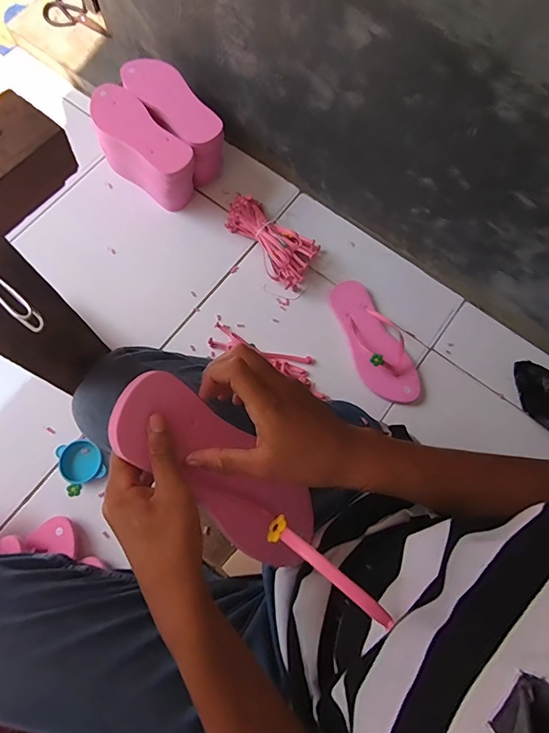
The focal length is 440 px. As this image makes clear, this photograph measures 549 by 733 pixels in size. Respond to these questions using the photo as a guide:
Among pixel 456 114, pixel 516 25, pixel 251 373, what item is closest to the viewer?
pixel 251 373

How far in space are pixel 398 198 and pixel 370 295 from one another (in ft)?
0.60

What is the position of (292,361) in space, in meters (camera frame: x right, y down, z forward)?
(0.031, -0.012, 0.802)

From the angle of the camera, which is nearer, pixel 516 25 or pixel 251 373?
pixel 251 373

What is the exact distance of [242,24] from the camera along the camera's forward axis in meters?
0.65

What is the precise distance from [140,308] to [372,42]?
56.2 centimetres

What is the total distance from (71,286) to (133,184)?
26.0cm

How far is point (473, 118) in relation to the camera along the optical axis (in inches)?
22.06

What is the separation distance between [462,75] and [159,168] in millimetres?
486

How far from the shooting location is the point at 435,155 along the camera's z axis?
638 millimetres

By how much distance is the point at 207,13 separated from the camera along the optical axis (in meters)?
0.67

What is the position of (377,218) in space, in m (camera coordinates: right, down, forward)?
(0.194, -0.282, 0.816)

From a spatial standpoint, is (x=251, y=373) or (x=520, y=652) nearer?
(x=520, y=652)

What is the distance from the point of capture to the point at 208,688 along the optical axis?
0.32 meters

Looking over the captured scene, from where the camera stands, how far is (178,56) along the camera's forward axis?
808 millimetres

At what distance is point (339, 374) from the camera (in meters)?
0.80

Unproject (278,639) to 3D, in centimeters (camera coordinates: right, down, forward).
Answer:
(0.3, 26.0, 45.0)

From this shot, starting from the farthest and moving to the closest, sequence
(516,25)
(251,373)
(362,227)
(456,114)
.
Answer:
(362,227) > (456,114) > (516,25) > (251,373)

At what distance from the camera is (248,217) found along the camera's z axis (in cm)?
82.5

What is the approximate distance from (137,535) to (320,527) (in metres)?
0.20

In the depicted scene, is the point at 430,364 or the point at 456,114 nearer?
the point at 456,114

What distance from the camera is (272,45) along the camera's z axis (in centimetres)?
64.8

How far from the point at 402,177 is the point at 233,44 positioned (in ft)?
1.19
